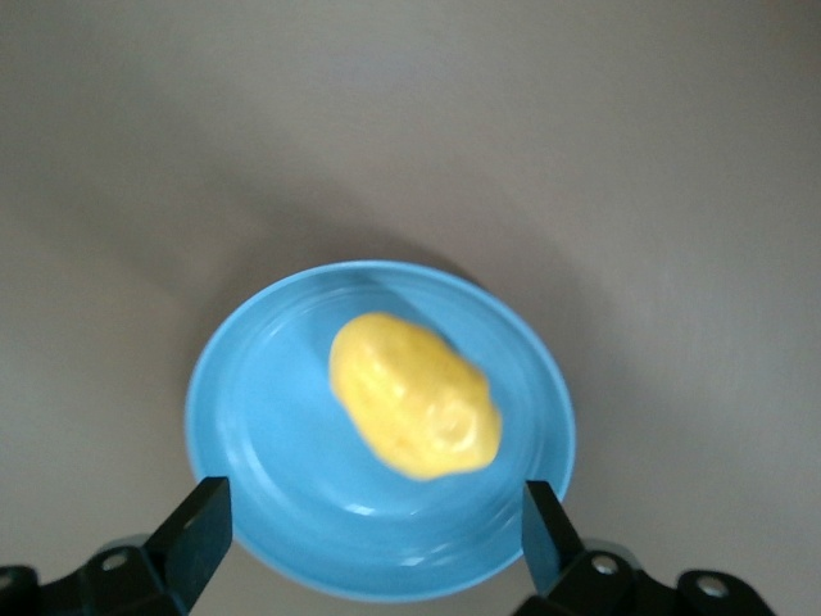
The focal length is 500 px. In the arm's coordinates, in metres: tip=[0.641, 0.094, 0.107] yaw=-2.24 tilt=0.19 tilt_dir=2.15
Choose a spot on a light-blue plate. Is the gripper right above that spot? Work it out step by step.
Light-blue plate: pixel (352, 529)
Where the gripper would land: (393, 417)
Offset right in the picture ~ -0.029 m
Offset up in the picture ~ -0.097 m
Picture right, in the arm's axes = (cos(yaw), sin(yaw)) = (cos(-2.24), sin(-2.24)) = (-0.620, -0.784)
Picture up, in the arm's axes = (-sin(yaw), cos(yaw)) = (0.784, -0.620)
Move = offset right * picture right + offset up * picture up = -0.029 * (-0.620, -0.784) + (-0.097) * (0.784, -0.620) = (-0.058, 0.083) m
Goal = tip + move = (0.641, 0.094) + (-0.058, 0.083) = (0.583, 0.177) m
Distance to move = sqrt((-0.058)**2 + 0.083**2) = 0.101 m
Lined up (within 0.02 m)? 0.101 >= 0.02, so no
